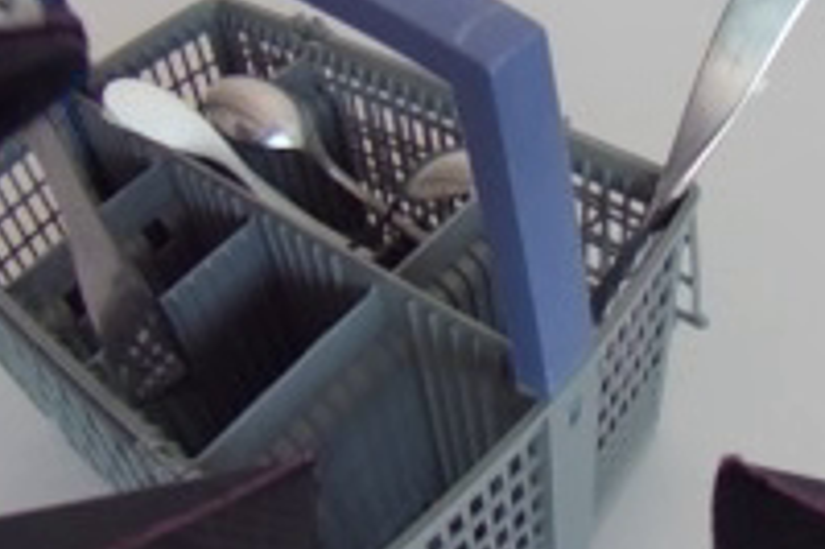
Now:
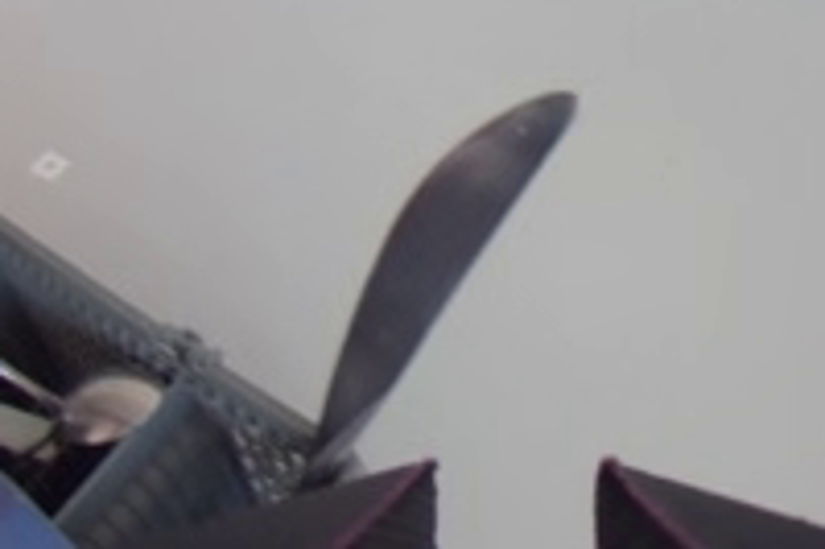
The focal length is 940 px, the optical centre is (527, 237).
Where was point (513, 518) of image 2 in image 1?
[771, 351]
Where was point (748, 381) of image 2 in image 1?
out of view
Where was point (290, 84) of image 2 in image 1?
[537, 19]
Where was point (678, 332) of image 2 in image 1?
out of view
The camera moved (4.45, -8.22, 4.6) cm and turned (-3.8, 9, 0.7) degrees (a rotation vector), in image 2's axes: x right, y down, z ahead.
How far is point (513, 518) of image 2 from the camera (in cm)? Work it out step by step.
Match in image 1: (771, 351)
Lens distortion: small
With the camera's turn undone = (771, 351) rotated by (3.8, -9, -0.7) degrees = (618, 284)
Shift in y = 284 - 518 = -234 px
Pixels from centre = 284 - 237 = 47 px
Depth = (focal length · move down - pixels from centre · move ahead) / shift = (940 · (-8.22) - 47 · 4.6) / (-234) = (-7726.8 - 216.2) / (-234) = -7943 / (-234) = 33.9 cm
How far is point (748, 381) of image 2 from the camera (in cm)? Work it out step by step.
Match in image 1: out of view, so can't triangulate
Depth ≈ 37.6 cm
